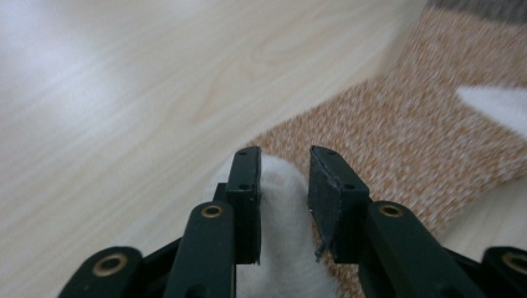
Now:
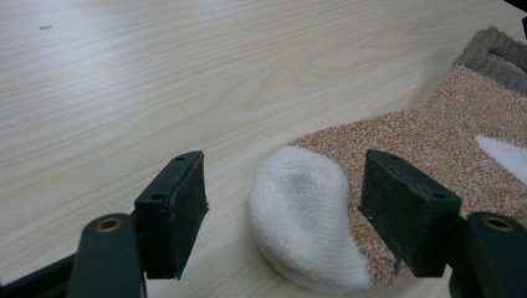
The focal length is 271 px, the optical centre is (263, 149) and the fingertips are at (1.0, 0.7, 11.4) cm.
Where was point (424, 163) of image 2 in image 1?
[397, 139]
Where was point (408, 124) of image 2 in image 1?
[373, 96]
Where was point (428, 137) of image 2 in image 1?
[398, 105]
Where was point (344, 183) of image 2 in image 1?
[298, 180]
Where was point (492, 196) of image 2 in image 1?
[483, 161]
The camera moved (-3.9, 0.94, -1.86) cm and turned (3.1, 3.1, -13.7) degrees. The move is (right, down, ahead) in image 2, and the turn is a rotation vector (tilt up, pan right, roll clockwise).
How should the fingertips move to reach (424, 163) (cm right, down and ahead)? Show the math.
Same point in image 1: (397, 139)
Lens distortion: small
Without the rotation = (397, 139) rotated by (-3.1, -3.1, 13.7) degrees = (377, 183)
Parallax in x = 377 - 424 = -47 px
Pixels from centre = 377 - 263 = 114 px
Depth = (focal length · move right - pixels from centre · move ahead) / parallax = (271 · (-3.9) - 114 · (-1.86)) / (-47) = (-1056.9 - (-212.04)) / (-47) = -844.86 / (-47) = 18.0 cm
Right of the camera = (x - centre x) · depth / focal length = (424 - 263) · 18.0 / 271 = 10.7 cm
Down from the camera = (y - centre y) · depth / focal length = (163 - 149) · 18.0 / 271 = 0.9 cm
Offset = (right, down, depth) - fingertips = (10.7, 0.9, 18.0) - (1.0, 0.7, 11.4) = (9.7, 0.2, 6.6) cm
Between the fingers? no
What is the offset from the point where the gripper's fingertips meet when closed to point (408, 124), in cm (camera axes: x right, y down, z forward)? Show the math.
Same point in image 1: (373, 96)
Lens distortion: small
Without the rotation = (373, 96) rotated by (-3.1, -3.1, 13.7) degrees = (363, 137)
Parallax in x = 363 - 408 = -45 px
Pixels from centre = 363 - 263 = 100 px
Depth = (focal length · move right - pixels from centre · move ahead) / parallax = (271 · (-3.9) - 100 · (-1.86)) / (-45) = (-1056.9 - (-186)) / (-45) = -870.9 / (-45) = 19.4 cm
Right of the camera = (x - centre x) · depth / focal length = (408 - 263) · 19.4 / 271 = 10.4 cm
Down from the camera = (y - centre y) · depth / focal length = (124 - 149) · 19.4 / 271 = -1.8 cm
Offset = (right, down, depth) - fingertips = (10.4, -1.8, 19.4) - (1.0, 0.7, 11.4) = (9.4, -2.5, 8.0) cm
Between the fingers? no
